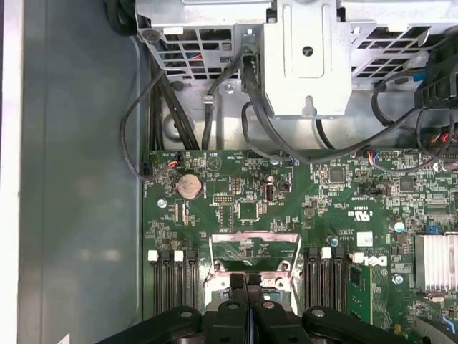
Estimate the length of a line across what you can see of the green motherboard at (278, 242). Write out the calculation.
True size ≈ 22.7 cm
Edges: (143, 240), (415, 245)
Size in the image = √((415 − 143)² + (245 − 240)²) = 272 px
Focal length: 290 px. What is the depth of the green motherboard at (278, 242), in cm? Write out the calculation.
Depth = focal length × true size / size in the image = 290 × 22.7 / 272 = 24.2 cm
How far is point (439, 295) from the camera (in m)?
0.228
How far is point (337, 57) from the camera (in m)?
0.157
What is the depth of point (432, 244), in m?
0.223
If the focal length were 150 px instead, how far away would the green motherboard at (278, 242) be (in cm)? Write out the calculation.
Depth = focal length × true size / size in the image = 150 × 22.7 / 272 = 12.5 cm
